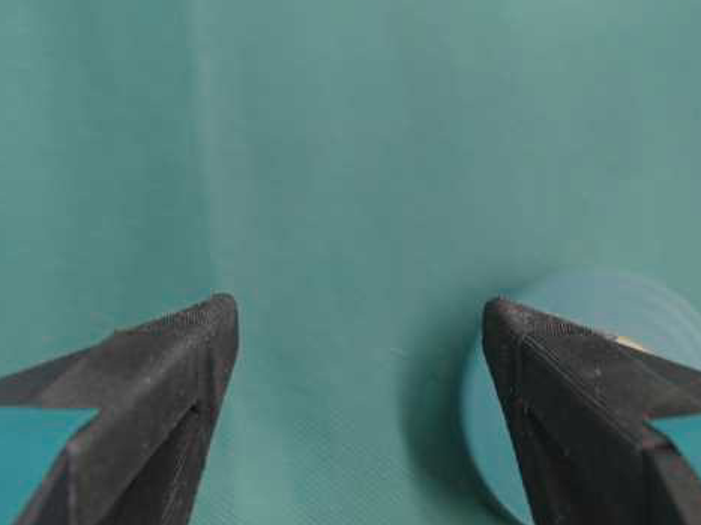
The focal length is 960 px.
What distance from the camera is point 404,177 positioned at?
0.262 meters

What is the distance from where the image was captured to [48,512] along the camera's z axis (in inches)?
3.58

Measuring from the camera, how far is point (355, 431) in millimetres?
247

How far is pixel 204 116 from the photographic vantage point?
0.257 meters

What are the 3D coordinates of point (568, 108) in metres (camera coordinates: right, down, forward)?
(0.062, -0.044, 0.273)

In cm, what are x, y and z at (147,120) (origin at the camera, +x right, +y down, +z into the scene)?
(-5.4, -3.8, 25.4)

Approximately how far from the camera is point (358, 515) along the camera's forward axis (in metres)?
0.243

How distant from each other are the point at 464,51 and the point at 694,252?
0.282 ft

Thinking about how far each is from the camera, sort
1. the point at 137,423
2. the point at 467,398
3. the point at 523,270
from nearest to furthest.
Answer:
the point at 137,423 < the point at 467,398 < the point at 523,270

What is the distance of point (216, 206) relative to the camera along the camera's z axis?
0.829 feet

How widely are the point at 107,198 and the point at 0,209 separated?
0.088ft

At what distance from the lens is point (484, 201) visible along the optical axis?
0.866ft

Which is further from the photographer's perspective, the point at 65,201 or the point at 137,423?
the point at 65,201

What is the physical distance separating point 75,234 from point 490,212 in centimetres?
11.1

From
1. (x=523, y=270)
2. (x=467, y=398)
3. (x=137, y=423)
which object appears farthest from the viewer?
(x=523, y=270)

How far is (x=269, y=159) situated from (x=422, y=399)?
0.076 m

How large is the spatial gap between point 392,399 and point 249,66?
0.098 m

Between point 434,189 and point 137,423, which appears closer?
point 137,423

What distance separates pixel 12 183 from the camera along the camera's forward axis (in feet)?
0.806

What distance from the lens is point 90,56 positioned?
0.255 metres

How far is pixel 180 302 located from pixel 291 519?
0.205 ft

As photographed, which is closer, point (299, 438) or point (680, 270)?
point (299, 438)

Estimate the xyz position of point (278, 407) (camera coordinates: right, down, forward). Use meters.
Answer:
(-0.019, 0.037, 0.245)
